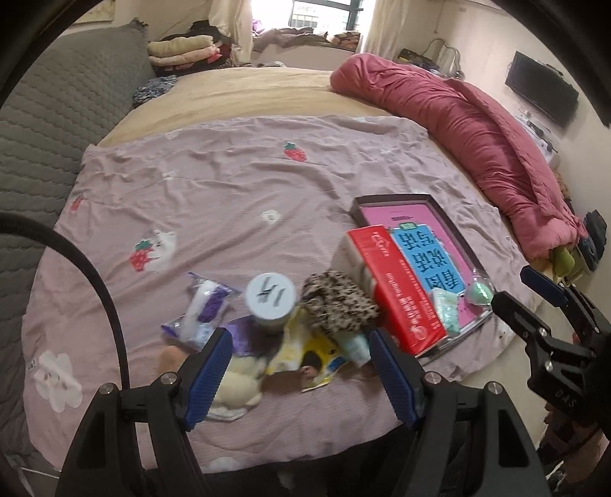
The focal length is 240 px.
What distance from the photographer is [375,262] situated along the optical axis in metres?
0.28

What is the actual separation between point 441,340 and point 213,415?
0.906 feet

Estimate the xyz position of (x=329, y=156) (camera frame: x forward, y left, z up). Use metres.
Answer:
(0.543, -0.068, 0.277)

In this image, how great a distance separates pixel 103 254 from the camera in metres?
0.31

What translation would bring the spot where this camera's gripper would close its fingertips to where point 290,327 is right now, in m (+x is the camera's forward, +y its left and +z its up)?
(0.103, 0.012, -0.028)

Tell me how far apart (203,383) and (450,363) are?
35.8 centimetres

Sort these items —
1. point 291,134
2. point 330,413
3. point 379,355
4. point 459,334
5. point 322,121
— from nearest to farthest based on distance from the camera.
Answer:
1. point 379,355
2. point 330,413
3. point 459,334
4. point 291,134
5. point 322,121

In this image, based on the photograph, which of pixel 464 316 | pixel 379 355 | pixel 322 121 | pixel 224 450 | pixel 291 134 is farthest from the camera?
pixel 322 121

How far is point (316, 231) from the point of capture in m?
0.40

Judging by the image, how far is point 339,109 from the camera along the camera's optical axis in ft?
2.60

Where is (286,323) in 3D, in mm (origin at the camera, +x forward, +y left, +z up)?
(235, 16, -59)

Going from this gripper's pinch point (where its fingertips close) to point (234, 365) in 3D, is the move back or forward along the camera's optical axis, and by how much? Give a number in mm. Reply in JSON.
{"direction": "forward", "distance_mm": 99}

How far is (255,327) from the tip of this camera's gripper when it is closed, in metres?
0.14

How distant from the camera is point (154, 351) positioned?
0.825ft

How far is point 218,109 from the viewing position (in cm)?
67.6

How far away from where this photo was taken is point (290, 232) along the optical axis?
39.5 cm

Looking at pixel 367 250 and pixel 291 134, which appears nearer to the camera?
pixel 367 250

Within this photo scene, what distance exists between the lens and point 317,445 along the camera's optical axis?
23.4 cm

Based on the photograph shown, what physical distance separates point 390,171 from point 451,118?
501 millimetres

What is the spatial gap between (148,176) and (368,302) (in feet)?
1.75

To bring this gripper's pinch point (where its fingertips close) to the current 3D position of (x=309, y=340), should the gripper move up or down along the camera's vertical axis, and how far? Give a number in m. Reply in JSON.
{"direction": "down", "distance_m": 0.042}

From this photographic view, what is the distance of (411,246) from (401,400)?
39.0cm

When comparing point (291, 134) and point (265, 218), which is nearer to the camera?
point (265, 218)

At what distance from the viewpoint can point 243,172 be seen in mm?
468

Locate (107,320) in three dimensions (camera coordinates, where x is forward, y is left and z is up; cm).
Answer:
(25.5, 29.5, -8.1)

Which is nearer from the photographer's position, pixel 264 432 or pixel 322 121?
pixel 264 432

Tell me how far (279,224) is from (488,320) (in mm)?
445
